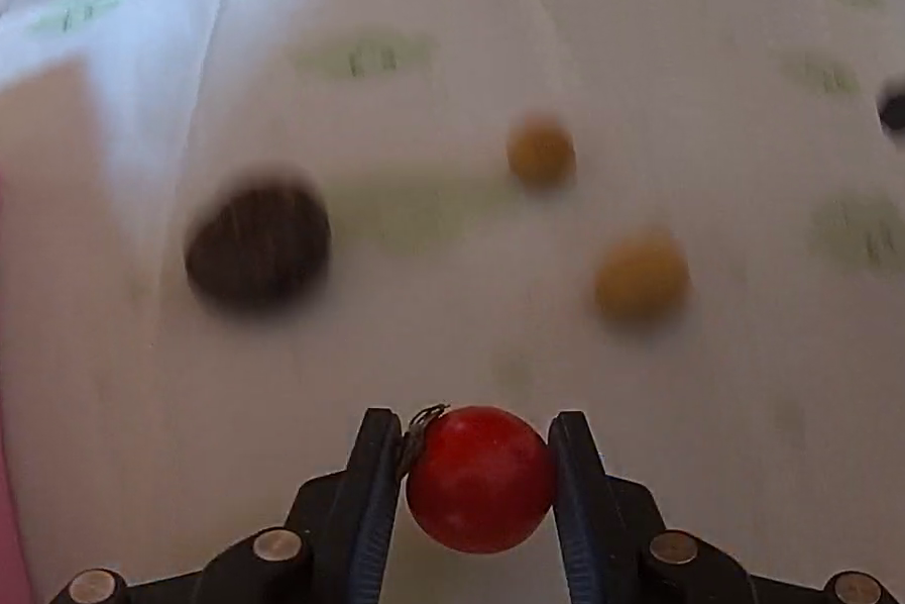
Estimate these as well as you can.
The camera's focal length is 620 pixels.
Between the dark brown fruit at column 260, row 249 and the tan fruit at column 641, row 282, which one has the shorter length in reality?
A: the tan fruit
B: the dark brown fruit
A

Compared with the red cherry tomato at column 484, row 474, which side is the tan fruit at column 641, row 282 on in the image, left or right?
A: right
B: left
A

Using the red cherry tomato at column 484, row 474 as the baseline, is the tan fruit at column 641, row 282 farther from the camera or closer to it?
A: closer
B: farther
B

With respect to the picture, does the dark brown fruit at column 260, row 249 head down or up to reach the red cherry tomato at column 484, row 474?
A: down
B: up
A

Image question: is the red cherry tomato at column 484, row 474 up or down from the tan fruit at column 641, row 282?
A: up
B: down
B

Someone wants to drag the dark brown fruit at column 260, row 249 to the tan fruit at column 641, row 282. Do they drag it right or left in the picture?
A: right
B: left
A

